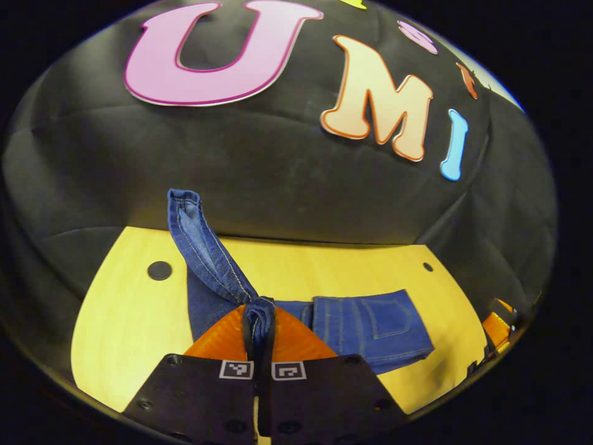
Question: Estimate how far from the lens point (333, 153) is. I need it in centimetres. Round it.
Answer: 35 centimetres.

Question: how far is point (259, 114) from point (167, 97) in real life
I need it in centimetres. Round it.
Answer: 16 centimetres.

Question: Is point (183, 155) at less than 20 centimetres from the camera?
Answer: No.

